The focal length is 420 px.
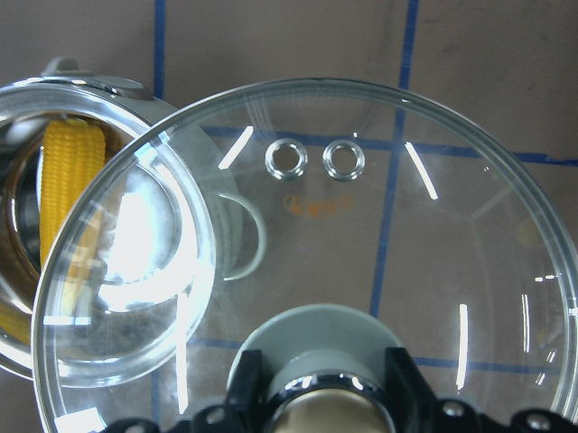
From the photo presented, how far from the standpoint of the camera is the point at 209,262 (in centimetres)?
27.2

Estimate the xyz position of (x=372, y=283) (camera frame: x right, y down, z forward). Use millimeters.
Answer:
(78, 70, 419)

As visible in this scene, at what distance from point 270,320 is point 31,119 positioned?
288 millimetres

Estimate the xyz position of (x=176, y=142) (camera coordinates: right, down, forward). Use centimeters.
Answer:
(-5.6, -3.3, 19.7)

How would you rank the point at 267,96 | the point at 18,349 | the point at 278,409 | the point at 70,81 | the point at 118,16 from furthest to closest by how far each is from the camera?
1. the point at 118,16
2. the point at 18,349
3. the point at 70,81
4. the point at 267,96
5. the point at 278,409

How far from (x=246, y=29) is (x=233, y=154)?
243mm

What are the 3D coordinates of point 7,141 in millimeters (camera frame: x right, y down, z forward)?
(-237, -60, 343)

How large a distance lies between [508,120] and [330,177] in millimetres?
264

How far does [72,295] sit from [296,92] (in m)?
0.14

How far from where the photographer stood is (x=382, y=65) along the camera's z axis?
410mm

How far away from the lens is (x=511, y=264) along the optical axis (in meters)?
0.23

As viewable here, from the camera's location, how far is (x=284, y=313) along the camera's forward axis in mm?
158

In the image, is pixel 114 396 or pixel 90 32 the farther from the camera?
pixel 90 32

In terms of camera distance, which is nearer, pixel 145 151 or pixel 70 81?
pixel 145 151

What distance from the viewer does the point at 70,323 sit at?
201mm

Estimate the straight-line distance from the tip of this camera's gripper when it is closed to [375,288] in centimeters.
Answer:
26.9

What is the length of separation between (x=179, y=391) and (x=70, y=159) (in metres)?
0.21

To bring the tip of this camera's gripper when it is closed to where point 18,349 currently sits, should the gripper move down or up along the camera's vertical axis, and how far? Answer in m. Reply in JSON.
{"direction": "down", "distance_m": 0.057}

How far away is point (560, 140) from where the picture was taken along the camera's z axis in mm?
421

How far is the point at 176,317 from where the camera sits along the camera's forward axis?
0.855 ft

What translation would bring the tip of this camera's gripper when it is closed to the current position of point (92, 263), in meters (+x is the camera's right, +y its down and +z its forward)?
(-0.110, -0.035, 0.045)

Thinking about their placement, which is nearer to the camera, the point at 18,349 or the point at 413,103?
the point at 413,103

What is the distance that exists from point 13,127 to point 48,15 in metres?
0.15

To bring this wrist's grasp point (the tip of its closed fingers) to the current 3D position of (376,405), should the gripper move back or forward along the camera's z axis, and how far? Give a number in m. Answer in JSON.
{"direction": "back", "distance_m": 0.034}

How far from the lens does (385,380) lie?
5.82 inches

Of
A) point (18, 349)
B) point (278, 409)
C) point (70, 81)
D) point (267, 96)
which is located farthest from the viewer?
point (18, 349)

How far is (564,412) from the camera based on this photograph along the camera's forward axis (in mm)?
193
